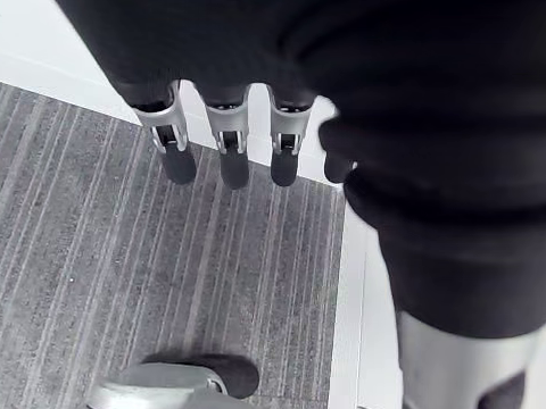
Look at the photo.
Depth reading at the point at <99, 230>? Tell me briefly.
Roughly 59.5 cm.
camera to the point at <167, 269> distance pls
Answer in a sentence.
The depth is 60.5 cm.
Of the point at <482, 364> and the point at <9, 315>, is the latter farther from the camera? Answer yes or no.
yes
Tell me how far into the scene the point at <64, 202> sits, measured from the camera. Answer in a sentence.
It's 59.0 cm away.
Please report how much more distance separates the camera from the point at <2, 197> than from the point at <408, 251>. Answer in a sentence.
That's about 50.2 cm.
